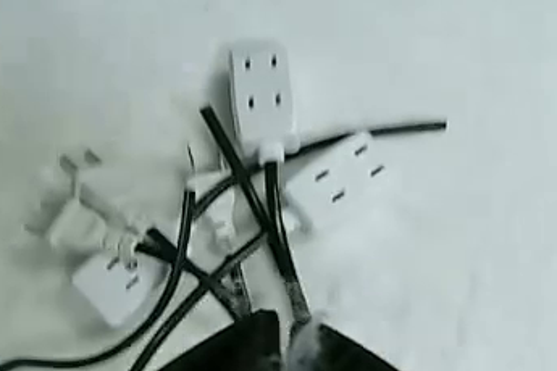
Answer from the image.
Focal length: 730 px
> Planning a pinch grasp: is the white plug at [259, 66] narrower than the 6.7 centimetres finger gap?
yep
